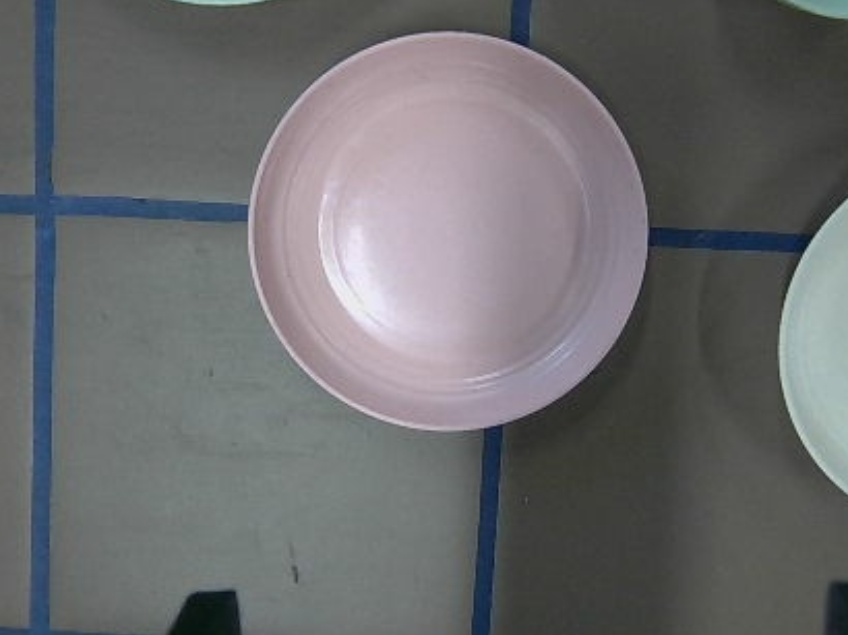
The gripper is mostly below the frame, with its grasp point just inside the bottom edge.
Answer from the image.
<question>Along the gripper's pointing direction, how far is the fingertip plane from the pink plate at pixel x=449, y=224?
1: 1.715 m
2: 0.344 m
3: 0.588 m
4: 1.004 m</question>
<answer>2</answer>
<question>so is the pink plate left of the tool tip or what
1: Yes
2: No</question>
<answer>1</answer>
